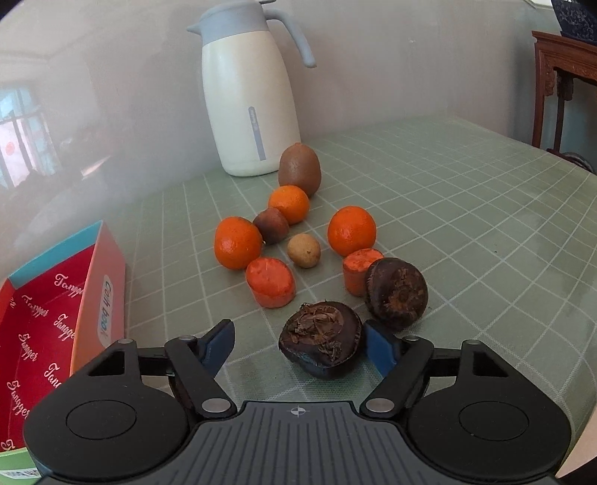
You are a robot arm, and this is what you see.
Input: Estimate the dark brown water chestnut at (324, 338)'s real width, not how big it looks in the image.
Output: 4cm
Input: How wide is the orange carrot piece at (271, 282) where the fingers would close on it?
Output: 3cm
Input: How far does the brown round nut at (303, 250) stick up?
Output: 2cm
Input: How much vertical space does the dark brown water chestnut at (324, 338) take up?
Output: 3cm
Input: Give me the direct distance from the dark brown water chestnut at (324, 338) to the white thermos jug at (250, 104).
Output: 31cm
